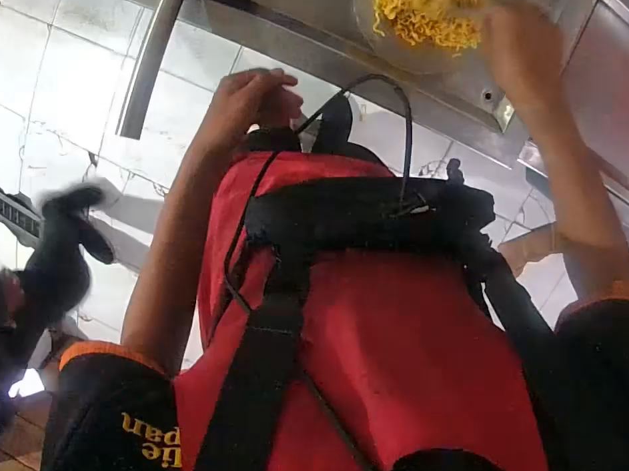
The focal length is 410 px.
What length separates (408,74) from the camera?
1.642 ft

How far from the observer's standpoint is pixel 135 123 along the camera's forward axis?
1.398 feet

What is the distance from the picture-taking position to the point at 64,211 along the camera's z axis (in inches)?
59.59

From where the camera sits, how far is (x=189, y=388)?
9.55 inches

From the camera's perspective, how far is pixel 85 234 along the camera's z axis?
1.553 m

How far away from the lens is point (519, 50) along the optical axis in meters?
0.308

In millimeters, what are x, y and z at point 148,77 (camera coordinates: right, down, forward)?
(-199, -173, 423)

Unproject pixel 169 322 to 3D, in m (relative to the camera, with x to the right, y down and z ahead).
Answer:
(-0.141, 0.086, 0.375)

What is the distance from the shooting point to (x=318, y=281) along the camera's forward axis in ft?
1.019

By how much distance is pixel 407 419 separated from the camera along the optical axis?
0.175m

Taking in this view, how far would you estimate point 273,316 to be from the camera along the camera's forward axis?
0.925 feet
